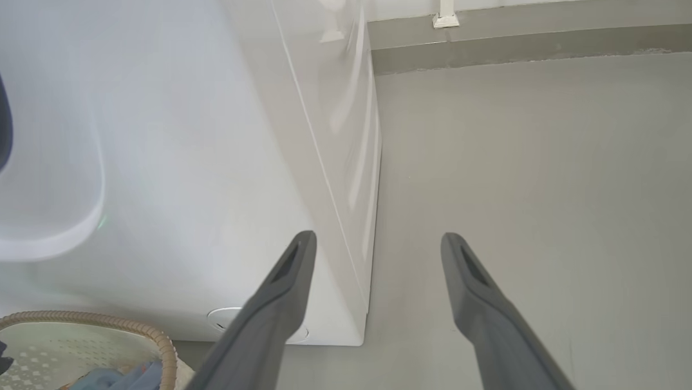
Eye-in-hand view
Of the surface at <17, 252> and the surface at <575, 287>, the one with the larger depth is the surface at <575, 287>.
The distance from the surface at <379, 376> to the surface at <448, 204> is 28 centimeters.
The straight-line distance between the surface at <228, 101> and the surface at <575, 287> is 44 centimeters.
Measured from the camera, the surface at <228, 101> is 14 centimeters away.
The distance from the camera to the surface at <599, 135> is 56 centimeters.
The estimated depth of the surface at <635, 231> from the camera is 41 centimeters.
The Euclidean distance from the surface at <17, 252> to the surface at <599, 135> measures 83 centimeters.
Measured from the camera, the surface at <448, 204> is 51 centimeters away.
